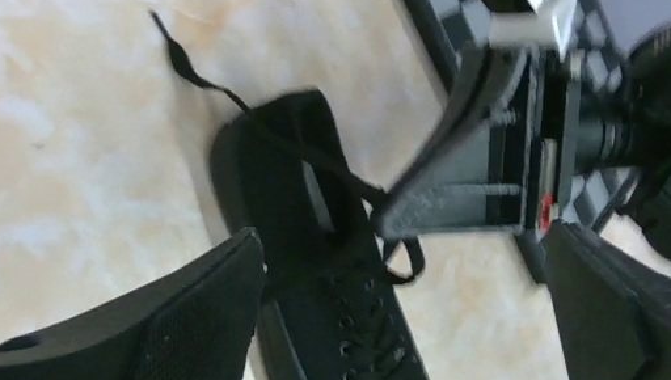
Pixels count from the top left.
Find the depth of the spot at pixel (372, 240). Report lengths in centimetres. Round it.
33 centimetres
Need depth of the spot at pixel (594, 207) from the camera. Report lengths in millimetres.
552 millimetres
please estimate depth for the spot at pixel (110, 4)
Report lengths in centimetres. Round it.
31 centimetres
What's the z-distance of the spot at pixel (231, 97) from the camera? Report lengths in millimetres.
350 millimetres
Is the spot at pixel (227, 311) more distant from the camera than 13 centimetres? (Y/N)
N
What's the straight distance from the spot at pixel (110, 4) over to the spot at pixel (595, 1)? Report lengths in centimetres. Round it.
54 centimetres
